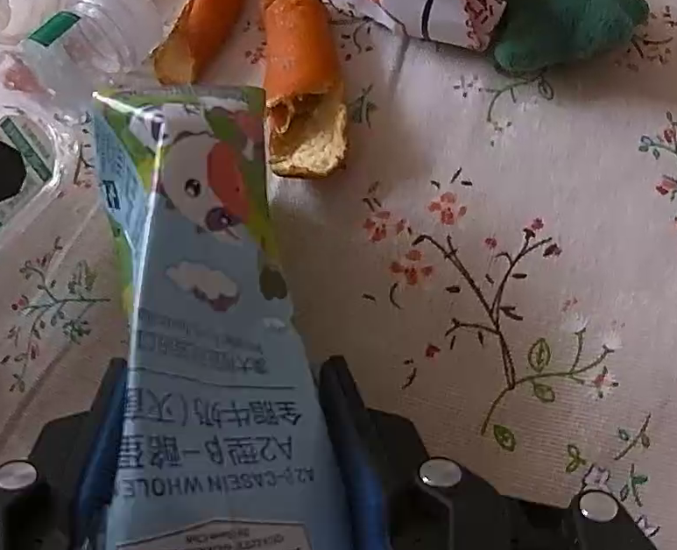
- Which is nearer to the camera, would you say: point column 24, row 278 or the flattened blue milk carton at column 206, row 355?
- the flattened blue milk carton at column 206, row 355
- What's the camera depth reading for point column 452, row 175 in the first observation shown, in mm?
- 151 millimetres
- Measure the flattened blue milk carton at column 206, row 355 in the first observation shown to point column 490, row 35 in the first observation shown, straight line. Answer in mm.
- 129 millimetres
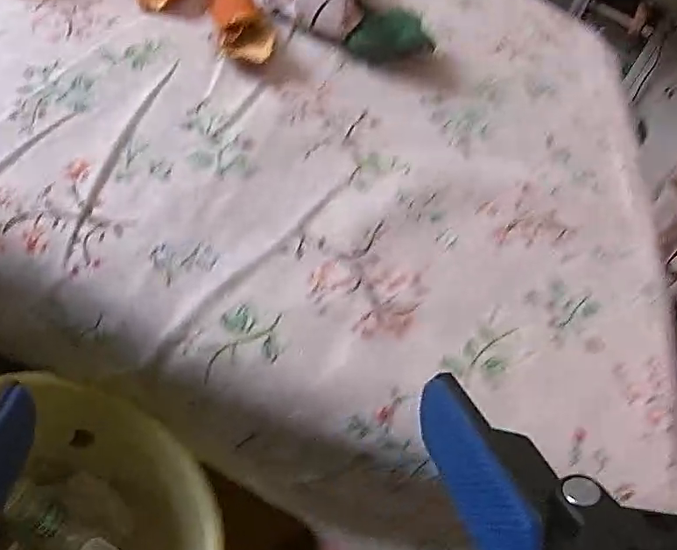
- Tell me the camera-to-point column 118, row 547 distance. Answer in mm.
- 410 millimetres
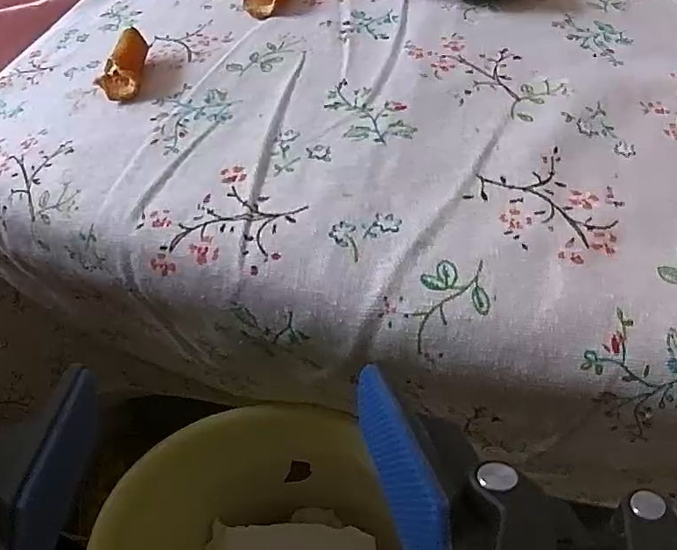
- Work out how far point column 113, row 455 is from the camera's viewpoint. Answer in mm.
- 436 millimetres
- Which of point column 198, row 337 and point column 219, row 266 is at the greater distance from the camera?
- point column 198, row 337
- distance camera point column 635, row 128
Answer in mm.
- 193 millimetres
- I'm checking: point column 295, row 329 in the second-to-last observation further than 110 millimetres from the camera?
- yep
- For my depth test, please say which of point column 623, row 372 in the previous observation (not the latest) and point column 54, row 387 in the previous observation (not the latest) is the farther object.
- point column 54, row 387 in the previous observation (not the latest)
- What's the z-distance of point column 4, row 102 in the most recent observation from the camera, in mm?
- 259 millimetres
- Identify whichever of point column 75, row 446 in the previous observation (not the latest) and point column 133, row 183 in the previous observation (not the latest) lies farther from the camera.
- point column 75, row 446 in the previous observation (not the latest)
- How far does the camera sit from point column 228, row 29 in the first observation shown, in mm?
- 193 millimetres
